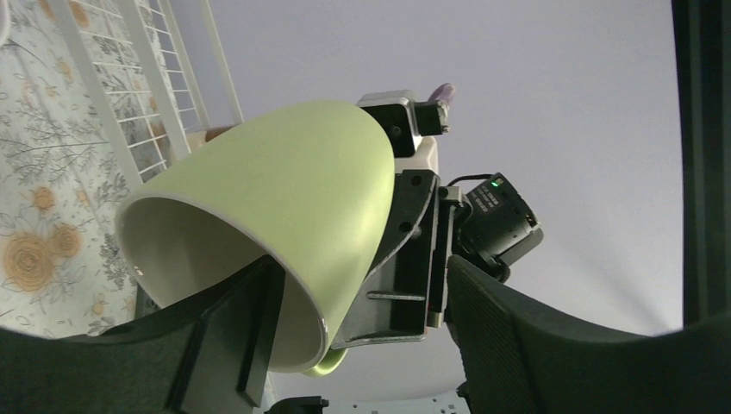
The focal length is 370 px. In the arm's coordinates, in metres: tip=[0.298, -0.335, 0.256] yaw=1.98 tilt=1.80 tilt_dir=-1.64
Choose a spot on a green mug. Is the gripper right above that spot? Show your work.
Green mug: pixel (280, 191)
Where the gripper would land: left of the picture
Gap right in the picture ~ -0.018 m (measured in the arm's xy plane; from this camera angle, the point appears right of the landing spot)
Gap up in the picture ~ -0.049 m
Picture right, in the arm's axes = (cos(yaw), sin(yaw)) = (cos(1.98), sin(1.98)) = (-0.398, 0.917)
Picture up, in the arm's axes = (-sin(yaw), cos(yaw)) = (-0.917, -0.398)
Move = gap right * picture right + gap up * picture up = -0.018 * (-0.398, 0.917) + (-0.049) * (-0.917, -0.398) = (0.052, 0.003) m
New position = tip + move = (0.298, -0.335) + (0.052, 0.003) = (0.350, -0.332) m
Distance to move = sqrt(0.052**2 + 0.003**2) = 0.052 m
Lined up (within 0.02 m)? 0.052 >= 0.02, so no
